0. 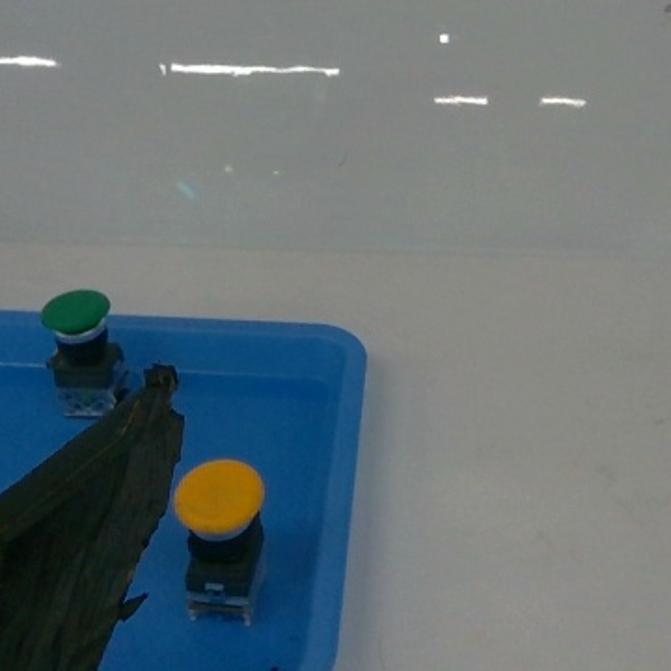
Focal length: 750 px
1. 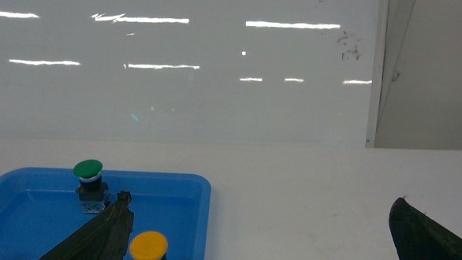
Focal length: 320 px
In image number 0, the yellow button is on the left.
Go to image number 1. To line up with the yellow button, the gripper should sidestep left.
